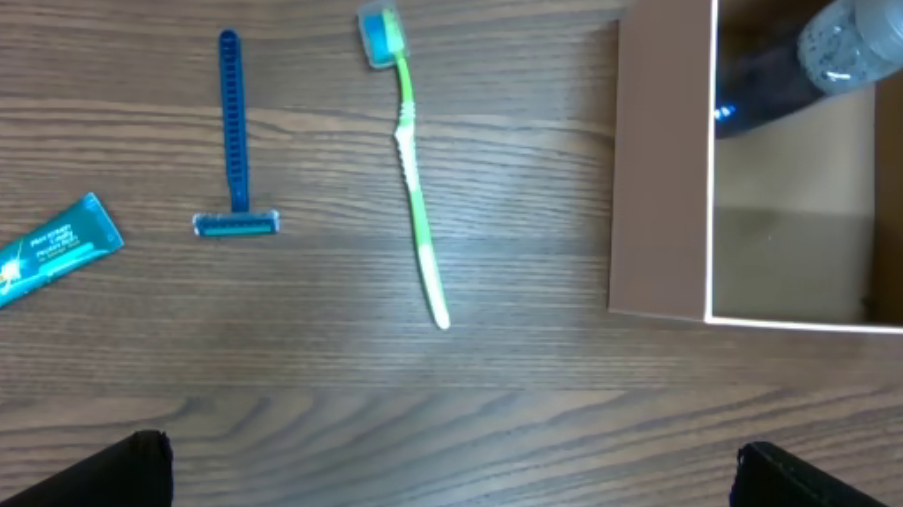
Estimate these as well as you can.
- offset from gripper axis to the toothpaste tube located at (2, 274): 23 centimeters to the left, 6 centimeters down
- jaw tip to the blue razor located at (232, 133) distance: 27 centimeters
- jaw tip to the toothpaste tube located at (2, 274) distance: 30 centimeters
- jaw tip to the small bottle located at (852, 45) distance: 27 centimeters
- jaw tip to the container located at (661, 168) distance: 24 centimeters
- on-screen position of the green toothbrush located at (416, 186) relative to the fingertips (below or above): above
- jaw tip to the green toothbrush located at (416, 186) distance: 25 centimeters
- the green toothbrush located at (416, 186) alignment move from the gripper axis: 2 centimeters to the left, 4 centimeters down
